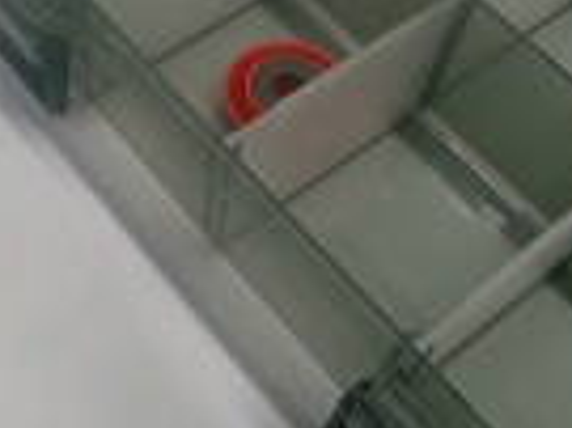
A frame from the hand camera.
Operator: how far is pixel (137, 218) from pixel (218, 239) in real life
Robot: 21 millimetres.
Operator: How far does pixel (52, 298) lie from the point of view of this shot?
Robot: 190 millimetres.
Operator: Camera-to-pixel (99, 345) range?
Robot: 186 millimetres.
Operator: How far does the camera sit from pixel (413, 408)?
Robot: 153 millimetres.
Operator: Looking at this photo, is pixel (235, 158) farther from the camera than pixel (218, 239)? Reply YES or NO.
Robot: NO.
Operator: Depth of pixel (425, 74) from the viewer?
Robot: 208 millimetres.
